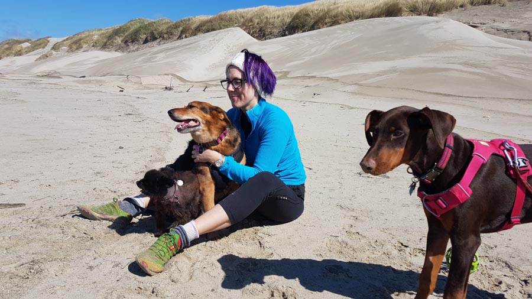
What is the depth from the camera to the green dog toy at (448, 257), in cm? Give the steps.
Edges: (445, 257), (479, 264)
True size parallel to the image plane: about 26.6 cm
Size in pixels = sqrt((479 - 445)^2 + (264 - 257)^2) = 35 px
Focal length: about 370 px
Distance = focal length * true size / size in pixels = 370 * 26.6 / 35 = 281.2 cm
